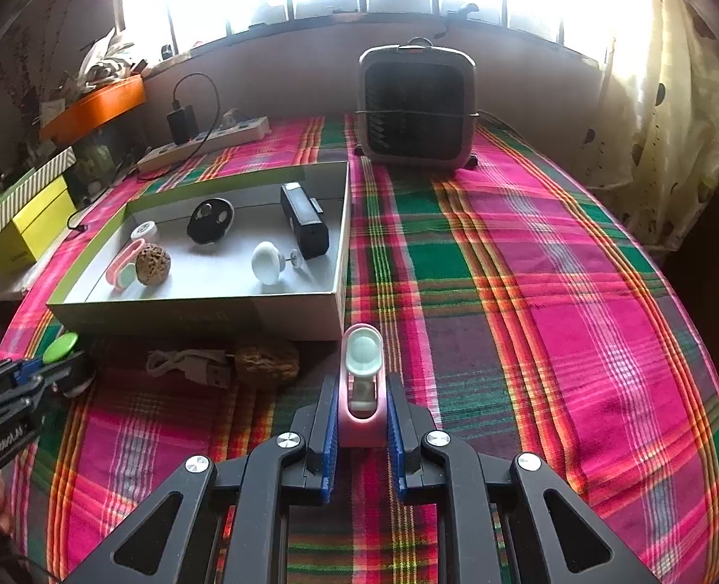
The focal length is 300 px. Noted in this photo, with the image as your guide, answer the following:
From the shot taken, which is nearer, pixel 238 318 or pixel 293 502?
pixel 293 502

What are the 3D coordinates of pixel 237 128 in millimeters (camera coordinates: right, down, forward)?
(-203, -277, 420)

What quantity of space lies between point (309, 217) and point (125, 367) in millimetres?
156

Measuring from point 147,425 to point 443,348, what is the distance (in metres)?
0.164

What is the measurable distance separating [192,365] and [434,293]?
0.459 ft

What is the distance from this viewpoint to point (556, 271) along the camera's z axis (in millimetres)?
181

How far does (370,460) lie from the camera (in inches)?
4.33

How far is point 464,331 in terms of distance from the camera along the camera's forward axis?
0.153m

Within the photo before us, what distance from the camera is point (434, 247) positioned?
202 millimetres

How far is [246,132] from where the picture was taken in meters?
0.413

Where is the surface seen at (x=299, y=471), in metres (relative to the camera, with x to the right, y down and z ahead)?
(-0.016, 0.048, 0.069)

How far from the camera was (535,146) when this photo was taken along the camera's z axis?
53.1cm

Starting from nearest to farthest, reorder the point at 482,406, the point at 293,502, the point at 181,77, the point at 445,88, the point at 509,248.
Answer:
the point at 293,502 → the point at 482,406 → the point at 509,248 → the point at 445,88 → the point at 181,77

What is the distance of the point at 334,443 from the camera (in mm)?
87

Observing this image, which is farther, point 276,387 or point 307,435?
point 276,387

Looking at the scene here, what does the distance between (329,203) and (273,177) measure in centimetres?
5.3

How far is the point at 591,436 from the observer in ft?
0.330

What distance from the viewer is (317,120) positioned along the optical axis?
18.95 inches

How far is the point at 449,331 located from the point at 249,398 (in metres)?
0.108

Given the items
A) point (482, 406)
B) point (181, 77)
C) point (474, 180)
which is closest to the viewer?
point (482, 406)

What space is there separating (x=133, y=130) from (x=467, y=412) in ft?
2.594

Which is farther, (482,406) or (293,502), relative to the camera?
(482,406)

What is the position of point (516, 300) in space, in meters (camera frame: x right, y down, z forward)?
(0.095, 0.005, 0.165)
